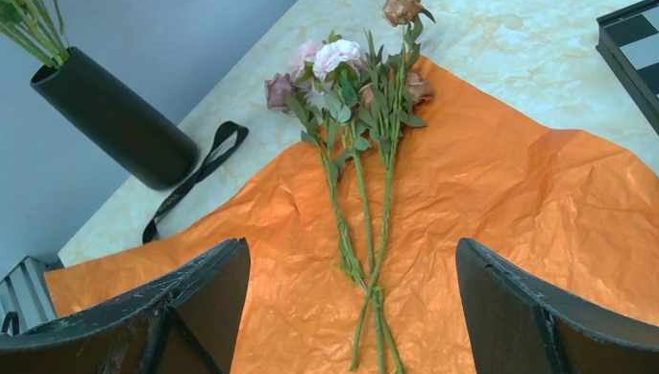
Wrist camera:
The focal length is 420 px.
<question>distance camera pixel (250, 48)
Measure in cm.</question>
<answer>87</answer>
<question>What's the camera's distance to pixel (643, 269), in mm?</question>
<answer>287</answer>
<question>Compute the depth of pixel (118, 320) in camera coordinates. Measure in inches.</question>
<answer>3</answer>
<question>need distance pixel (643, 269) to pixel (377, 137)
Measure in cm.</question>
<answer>29</answer>
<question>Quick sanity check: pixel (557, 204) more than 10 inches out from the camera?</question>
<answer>yes</answer>
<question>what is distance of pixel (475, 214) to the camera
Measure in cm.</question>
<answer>38</answer>
